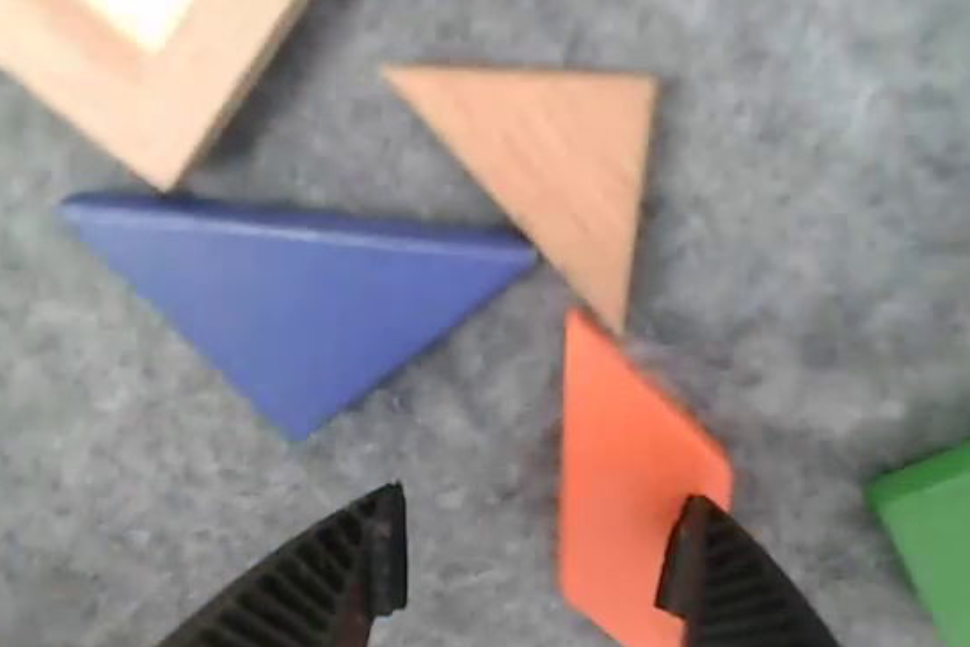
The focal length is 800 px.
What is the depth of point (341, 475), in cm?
13.7
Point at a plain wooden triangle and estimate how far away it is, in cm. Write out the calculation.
Position in the image: (548, 143)
Endpoints: (500, 204), (641, 77)
Span in pixels = sqrt((641 - 500)^2 + (204 - 77)^2) = 190 px
Physical span: about 2.3 cm
Distance from the camera = focal length * physical span / span in pixels = 800 * 2.3 / 190 = 9.7 cm
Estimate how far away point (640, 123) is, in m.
0.101
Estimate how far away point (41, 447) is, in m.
0.140
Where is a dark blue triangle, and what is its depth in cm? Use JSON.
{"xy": [299, 295], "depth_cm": 11.6}
